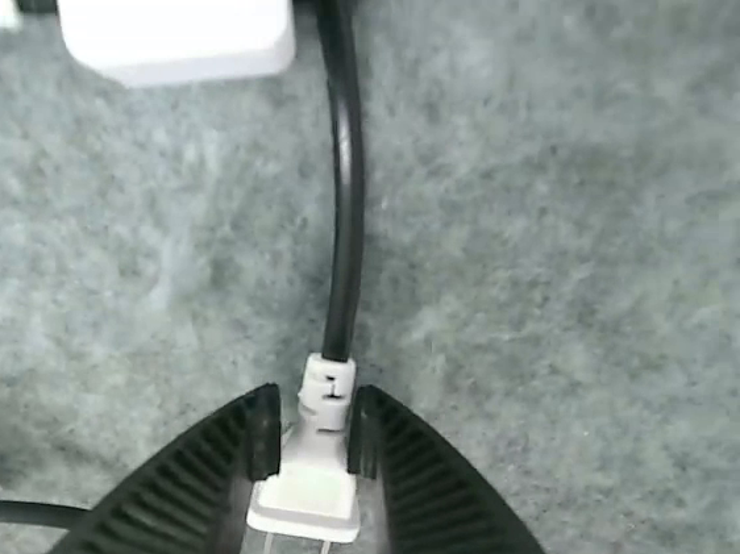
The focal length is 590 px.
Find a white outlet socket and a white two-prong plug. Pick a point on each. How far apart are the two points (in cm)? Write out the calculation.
White outlet socket: at (175, 32), depth: about 8.0 cm
White two-prong plug: at (308, 478), depth: about 12.2 cm
Difference across the image: about 7.4 cm
Depth difference = 12.2 - 8.0 = 4.2 cm
Distance = sqrt(difference across the image^2 + depth difference^2) = sqrt(7.4^2 + 4.2^2) = 8.5 cm
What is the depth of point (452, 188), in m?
0.111
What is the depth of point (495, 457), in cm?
13.1
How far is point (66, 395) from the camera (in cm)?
12.6
